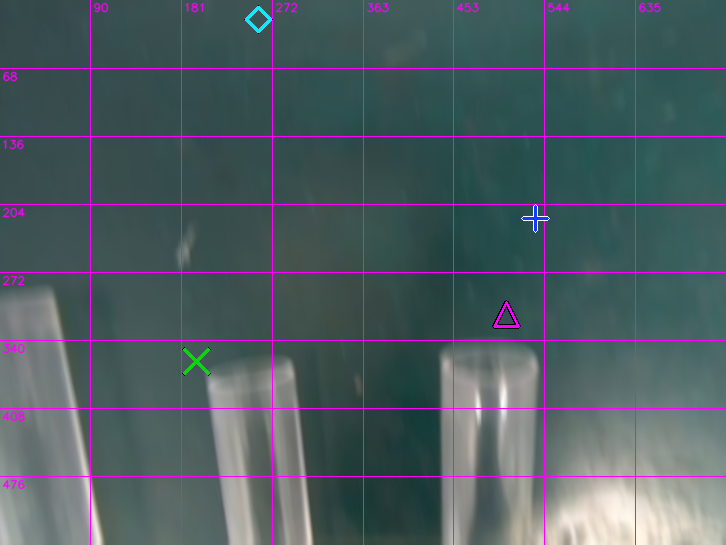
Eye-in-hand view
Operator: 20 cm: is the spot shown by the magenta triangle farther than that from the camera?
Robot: Nope.
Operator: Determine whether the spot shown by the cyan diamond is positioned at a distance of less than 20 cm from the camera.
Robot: Yep.
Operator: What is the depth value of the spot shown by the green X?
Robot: 11 cm.
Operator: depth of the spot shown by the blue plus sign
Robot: 9 cm.
